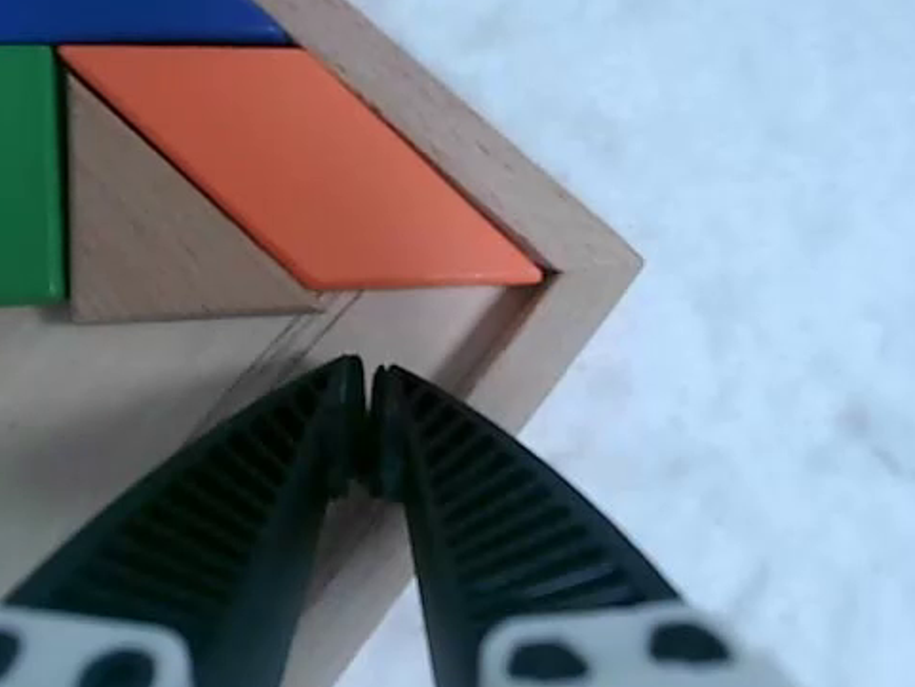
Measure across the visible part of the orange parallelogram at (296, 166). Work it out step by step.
Physical size ≈ 2.4 cm
Edge pixels: (242, 225), (358, 101)
Size in the image = sqrt((358 - 242)^2 + (225 - 101)^2) = 170 px
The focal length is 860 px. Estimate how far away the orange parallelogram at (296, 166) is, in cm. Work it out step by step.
Depth = focal length * physical size / size in the image = 860 * 2.4 / 170 = 12.1 cm
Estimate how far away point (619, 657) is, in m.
0.072
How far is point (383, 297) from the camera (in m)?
0.124
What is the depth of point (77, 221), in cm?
11.4
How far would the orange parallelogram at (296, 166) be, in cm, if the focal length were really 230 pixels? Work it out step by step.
Depth = focal length * physical size / size in the image = 230 * 2.4 / 170 = 3.2 cm
